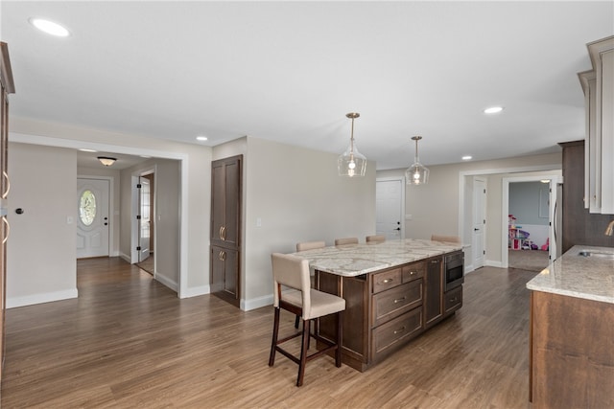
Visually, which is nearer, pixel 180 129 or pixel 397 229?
pixel 180 129

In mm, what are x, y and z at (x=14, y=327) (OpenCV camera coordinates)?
(-3212, 1350, 3338)

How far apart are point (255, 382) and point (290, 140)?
9.67 ft

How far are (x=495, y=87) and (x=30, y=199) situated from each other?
566cm

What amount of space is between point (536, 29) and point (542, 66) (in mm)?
558

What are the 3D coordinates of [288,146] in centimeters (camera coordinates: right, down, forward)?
(-28, -86, 448)

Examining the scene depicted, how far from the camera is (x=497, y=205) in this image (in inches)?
270

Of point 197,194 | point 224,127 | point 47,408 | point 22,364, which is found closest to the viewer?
point 47,408

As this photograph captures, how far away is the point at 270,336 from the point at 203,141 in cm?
282

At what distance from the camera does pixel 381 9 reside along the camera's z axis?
1.43 meters

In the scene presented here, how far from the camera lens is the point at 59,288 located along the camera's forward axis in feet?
14.3

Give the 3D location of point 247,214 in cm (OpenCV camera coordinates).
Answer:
(-79, 13, 400)

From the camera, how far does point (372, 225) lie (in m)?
5.96

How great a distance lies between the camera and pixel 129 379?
7.75 ft

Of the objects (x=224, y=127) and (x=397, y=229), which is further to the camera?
(x=397, y=229)

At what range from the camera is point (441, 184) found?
21.2 ft

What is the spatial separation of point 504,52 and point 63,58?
2750 millimetres

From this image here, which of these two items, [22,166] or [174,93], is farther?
[22,166]

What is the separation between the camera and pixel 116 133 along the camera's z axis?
3.91m

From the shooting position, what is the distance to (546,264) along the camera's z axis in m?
7.17

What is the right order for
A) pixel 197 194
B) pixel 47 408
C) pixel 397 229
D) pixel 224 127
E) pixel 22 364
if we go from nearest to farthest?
pixel 47 408 < pixel 22 364 < pixel 224 127 < pixel 197 194 < pixel 397 229

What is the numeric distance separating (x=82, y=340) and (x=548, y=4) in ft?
14.3

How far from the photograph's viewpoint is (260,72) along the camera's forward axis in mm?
2125
